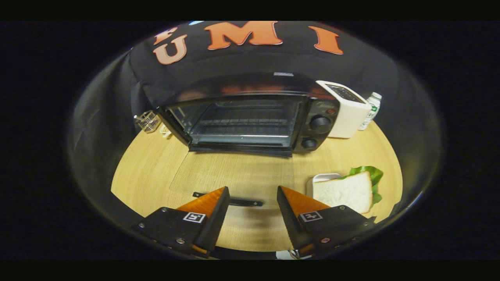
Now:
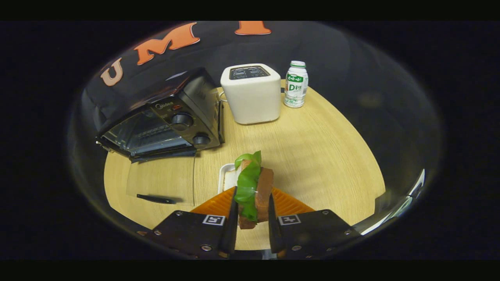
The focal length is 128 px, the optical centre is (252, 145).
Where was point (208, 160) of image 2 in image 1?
[297, 163]
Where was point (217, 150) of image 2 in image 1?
[306, 155]
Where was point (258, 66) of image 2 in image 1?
[344, 88]
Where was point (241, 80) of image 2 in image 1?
[350, 102]
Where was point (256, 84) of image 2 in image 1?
[358, 108]
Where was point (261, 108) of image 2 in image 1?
[348, 127]
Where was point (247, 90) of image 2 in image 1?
[349, 111]
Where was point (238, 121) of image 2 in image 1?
hidden
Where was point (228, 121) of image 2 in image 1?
hidden
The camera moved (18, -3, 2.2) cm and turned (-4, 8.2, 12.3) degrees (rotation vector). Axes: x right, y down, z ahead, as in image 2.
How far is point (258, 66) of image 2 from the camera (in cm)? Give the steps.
In image 1: (344, 88)
Lens distortion: too large to triangulate
Depth by eye ≈ 28.1 cm
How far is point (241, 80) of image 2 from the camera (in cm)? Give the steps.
In image 1: (350, 102)
Lens distortion: too large to triangulate
Depth by eye ≈ 21.5 cm
